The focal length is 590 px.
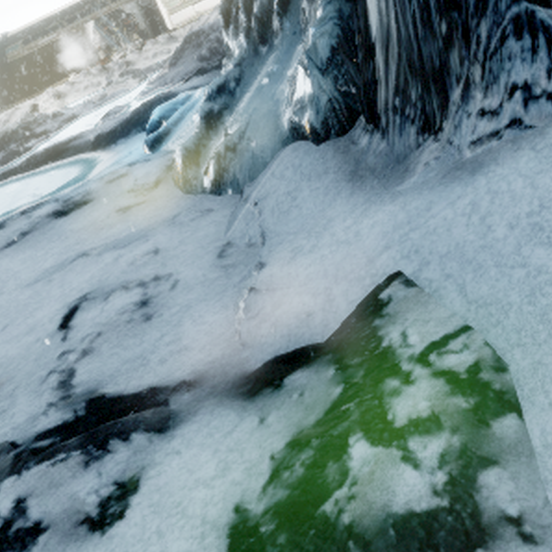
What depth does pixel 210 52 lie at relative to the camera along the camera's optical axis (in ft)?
80.3

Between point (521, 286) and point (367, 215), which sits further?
point (367, 215)

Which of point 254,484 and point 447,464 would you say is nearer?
point 447,464

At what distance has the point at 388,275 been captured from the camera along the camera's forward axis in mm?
4769

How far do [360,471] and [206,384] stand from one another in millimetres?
1996

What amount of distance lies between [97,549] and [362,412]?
1.89 metres

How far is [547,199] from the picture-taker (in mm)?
4172

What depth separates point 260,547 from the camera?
335cm

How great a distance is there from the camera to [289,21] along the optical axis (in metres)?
9.58

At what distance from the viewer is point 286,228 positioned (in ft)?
23.4

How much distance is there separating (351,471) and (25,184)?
19.0m

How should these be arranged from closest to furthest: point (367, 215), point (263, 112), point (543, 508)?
point (543, 508), point (367, 215), point (263, 112)

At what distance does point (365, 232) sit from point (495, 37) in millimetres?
1916

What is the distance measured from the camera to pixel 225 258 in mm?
7373

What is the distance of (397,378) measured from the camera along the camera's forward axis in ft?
12.4

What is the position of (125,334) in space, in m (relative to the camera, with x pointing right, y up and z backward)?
(-1.72, -0.64, -6.54)

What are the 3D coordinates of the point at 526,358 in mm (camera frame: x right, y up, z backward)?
(1369, -443, -3526)

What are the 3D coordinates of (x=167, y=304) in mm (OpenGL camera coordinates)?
(-1301, -316, -6853)

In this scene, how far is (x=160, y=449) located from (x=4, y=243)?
9505mm

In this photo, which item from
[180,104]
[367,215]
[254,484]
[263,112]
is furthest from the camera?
[180,104]

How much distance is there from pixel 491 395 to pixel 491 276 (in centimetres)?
91

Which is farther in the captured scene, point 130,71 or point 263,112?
point 130,71

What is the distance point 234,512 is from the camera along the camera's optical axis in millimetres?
3646
